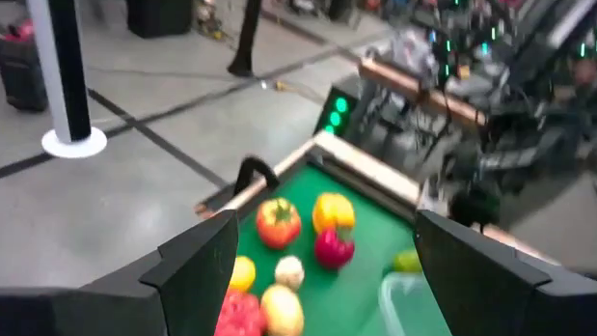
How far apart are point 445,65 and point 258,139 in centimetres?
129.5

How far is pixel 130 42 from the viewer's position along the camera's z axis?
290.4 centimetres

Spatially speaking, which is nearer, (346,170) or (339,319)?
(339,319)

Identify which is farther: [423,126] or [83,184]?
[423,126]

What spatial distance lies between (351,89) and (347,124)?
0.25 m

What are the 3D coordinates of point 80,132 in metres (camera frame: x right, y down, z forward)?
(-1.160, -0.188, 1.659)

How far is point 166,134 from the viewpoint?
6.696ft

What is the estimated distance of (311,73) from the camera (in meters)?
3.60

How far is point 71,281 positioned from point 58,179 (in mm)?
591

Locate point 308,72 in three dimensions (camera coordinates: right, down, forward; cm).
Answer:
(11.2, -109.4, 360.7)

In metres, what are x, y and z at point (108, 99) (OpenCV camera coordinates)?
(-1.303, -0.467, 2.142)

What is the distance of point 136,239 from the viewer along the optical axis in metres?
1.41

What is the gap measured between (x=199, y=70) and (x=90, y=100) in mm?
1032

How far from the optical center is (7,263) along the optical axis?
3.900ft

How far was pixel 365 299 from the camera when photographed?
52.0 centimetres

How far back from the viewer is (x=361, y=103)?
1.79 meters

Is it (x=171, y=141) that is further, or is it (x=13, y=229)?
(x=171, y=141)

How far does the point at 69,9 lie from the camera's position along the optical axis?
4.233ft

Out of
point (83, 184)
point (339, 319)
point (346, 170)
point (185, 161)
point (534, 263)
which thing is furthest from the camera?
point (185, 161)

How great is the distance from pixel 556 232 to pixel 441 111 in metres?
1.84

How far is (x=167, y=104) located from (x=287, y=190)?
6.385 ft

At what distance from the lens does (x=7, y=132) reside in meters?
1.67

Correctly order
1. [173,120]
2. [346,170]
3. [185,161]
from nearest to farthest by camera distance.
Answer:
[346,170], [185,161], [173,120]
